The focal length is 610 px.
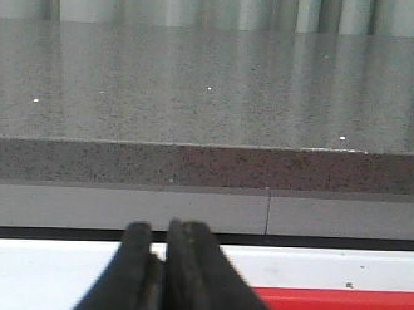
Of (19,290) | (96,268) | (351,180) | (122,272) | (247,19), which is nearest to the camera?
(122,272)

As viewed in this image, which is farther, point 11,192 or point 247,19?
point 247,19

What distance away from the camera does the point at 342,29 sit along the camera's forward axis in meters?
1.122

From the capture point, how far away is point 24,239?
55.0 centimetres

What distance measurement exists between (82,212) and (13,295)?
0.107 m

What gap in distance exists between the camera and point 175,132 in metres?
0.552

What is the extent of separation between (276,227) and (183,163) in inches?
4.37

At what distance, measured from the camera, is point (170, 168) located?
532 mm

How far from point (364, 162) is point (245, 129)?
0.109 metres

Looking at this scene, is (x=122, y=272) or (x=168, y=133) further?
(x=168, y=133)

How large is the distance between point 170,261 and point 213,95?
1.886 ft

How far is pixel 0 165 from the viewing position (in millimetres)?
522

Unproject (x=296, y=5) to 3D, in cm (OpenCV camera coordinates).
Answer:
(15.9, -26.5, 109.3)

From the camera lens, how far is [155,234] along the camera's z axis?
562mm

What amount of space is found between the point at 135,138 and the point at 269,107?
0.588 feet

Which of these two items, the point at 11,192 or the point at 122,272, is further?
the point at 11,192

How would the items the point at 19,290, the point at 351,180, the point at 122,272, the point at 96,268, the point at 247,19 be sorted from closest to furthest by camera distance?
the point at 122,272 → the point at 19,290 → the point at 96,268 → the point at 351,180 → the point at 247,19

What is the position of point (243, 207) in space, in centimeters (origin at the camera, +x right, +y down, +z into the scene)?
(3.3, 4.7, 56.2)

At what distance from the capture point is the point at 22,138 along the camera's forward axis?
51.5 cm

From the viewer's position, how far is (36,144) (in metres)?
0.517

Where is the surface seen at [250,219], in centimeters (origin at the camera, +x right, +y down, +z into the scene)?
(3.9, 5.8, 56.8)

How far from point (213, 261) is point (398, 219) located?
0.506 meters

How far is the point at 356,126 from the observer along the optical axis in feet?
1.994
